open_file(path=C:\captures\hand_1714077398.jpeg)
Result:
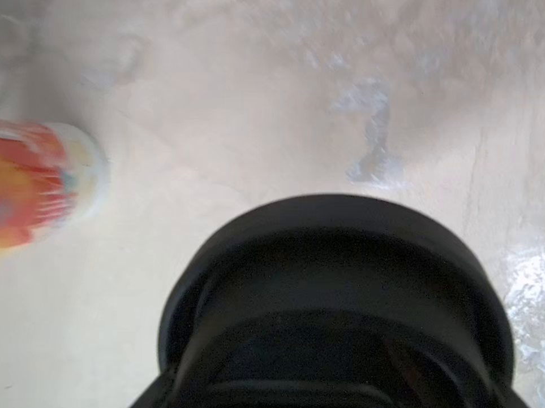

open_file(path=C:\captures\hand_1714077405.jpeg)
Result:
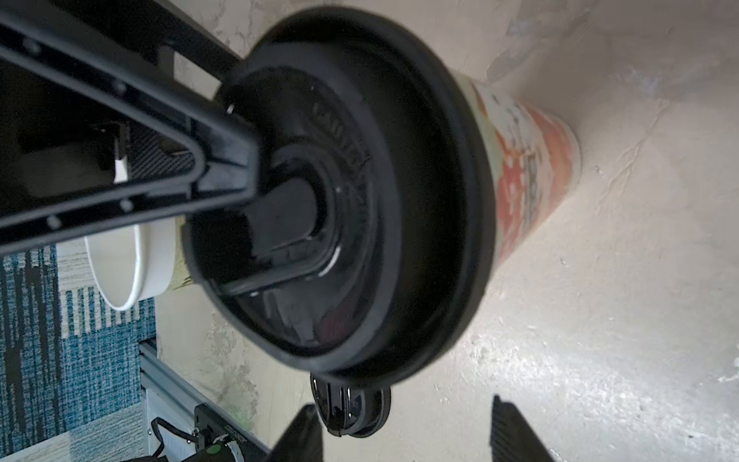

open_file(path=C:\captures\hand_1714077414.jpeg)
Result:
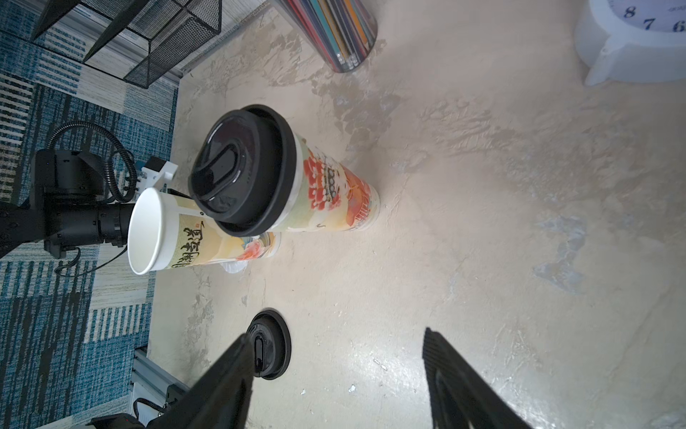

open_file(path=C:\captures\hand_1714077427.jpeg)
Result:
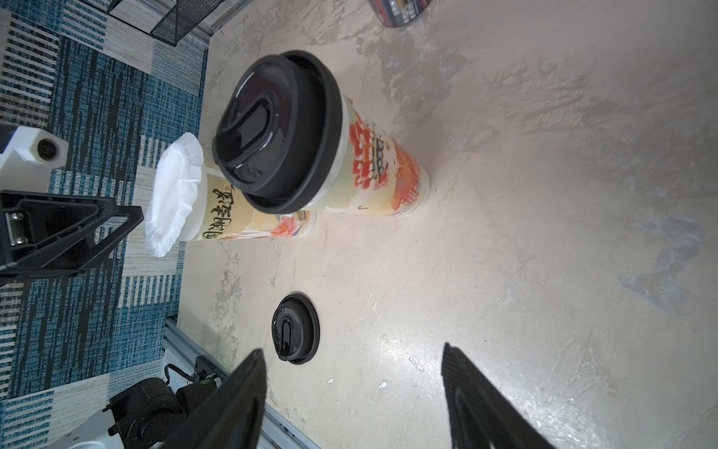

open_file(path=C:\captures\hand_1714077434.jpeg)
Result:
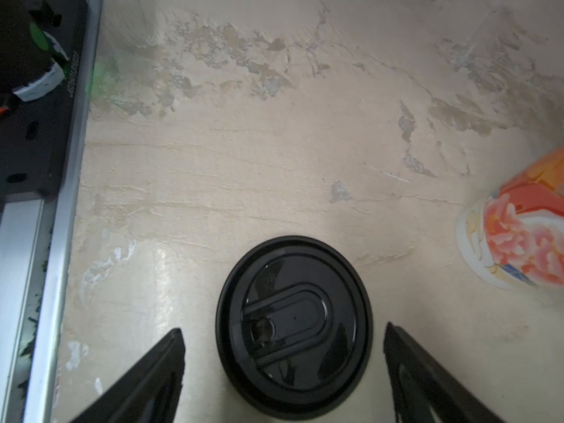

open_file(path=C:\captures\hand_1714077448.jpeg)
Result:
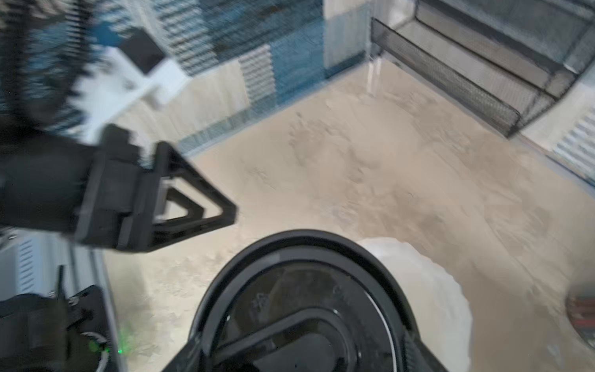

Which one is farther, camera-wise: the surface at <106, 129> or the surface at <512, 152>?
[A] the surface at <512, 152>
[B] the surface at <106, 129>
[A] the surface at <512, 152>
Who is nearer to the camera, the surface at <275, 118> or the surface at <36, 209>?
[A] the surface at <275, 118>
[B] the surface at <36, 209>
[B] the surface at <36, 209>
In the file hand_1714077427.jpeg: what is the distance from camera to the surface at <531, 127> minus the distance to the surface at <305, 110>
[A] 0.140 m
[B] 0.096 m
[B] 0.096 m
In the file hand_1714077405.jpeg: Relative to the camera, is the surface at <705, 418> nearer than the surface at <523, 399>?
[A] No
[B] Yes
[B] Yes
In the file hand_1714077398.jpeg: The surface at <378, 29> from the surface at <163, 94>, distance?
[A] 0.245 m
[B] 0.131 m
[B] 0.131 m
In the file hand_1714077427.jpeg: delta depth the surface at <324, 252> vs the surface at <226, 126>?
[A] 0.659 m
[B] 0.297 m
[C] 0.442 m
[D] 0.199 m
[D] 0.199 m
